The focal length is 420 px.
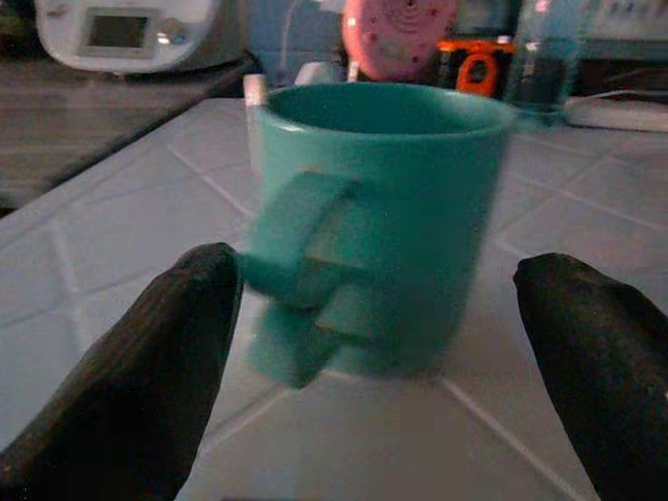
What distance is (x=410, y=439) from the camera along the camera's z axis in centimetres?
14.0

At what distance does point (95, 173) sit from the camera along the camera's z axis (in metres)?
0.34

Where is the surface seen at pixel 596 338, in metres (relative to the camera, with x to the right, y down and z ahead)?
(0.043, 0.015, 0.069)

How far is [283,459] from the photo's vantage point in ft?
0.43

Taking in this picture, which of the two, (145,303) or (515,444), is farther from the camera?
(515,444)

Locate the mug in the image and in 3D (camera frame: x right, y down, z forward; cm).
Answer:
(386, 209), at (1.4, -1.0, 11.2)

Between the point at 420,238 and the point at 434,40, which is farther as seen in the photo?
the point at 434,40

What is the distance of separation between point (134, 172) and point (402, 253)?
0.960 ft

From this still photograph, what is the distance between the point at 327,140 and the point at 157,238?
0.18 meters

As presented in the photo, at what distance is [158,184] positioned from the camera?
0.32m

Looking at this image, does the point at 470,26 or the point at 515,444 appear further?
the point at 470,26

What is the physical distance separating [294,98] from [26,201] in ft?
0.89

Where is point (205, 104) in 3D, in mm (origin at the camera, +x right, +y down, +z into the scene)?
(-169, -186, 561)

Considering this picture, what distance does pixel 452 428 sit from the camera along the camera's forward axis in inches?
5.66

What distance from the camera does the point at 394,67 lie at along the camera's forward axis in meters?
0.52

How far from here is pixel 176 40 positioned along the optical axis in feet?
2.07

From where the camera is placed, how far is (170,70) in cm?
65.1
